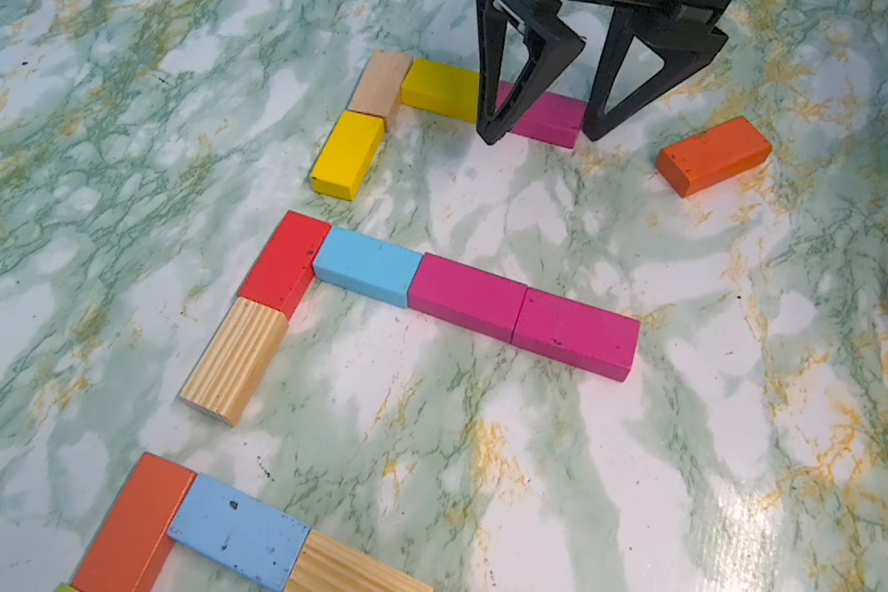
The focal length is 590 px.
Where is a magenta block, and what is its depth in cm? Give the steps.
Position in the image: (573, 333)
Edges: (518, 318), (635, 352)
Apparent span = sqrt((635 - 518)^2 + (352 - 318)^2) = 122 px
Actual span ≈ 6.0 cm
Distance from the camera = focal length * actual span / apparent span = 590 * 6.0 / 122 = 29.0 cm
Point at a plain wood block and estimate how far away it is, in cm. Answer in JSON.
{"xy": [349, 590], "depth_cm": 25.4}
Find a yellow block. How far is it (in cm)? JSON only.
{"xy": [349, 153], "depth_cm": 37.7}
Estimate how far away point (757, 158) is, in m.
0.362
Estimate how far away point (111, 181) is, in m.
0.397
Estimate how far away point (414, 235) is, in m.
0.361
